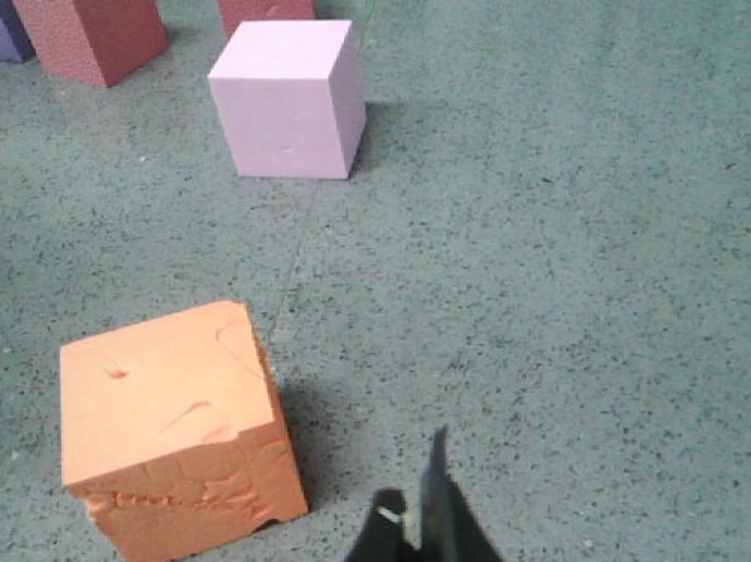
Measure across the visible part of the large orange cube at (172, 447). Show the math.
Actual size: about 8.2 cm
Edge pixels: (138, 325), (202, 550)
Size in the image = sqrt((202 - 138)^2 + (550 - 325)^2) = 234 px
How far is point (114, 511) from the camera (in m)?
0.231
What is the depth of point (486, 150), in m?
0.412
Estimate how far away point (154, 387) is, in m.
0.237
